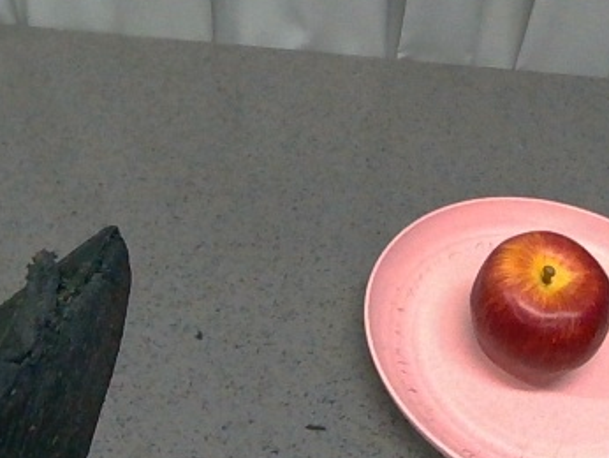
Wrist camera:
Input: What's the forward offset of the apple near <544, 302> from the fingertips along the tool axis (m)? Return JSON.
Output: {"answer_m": 0.201}
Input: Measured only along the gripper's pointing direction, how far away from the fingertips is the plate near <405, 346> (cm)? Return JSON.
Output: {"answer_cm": 22.2}
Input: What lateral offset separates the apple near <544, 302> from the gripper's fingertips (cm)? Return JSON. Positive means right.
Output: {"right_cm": 9.5}
